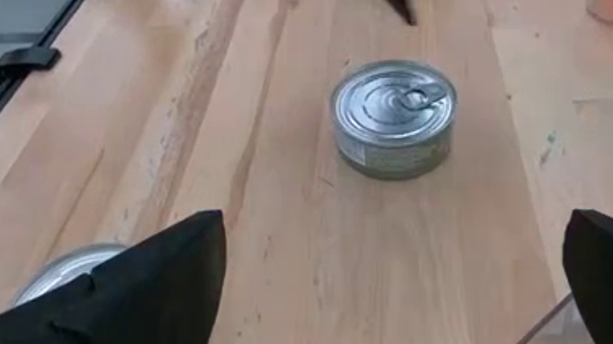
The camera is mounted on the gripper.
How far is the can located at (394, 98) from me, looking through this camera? 13.7 inches
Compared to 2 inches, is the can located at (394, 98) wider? yes
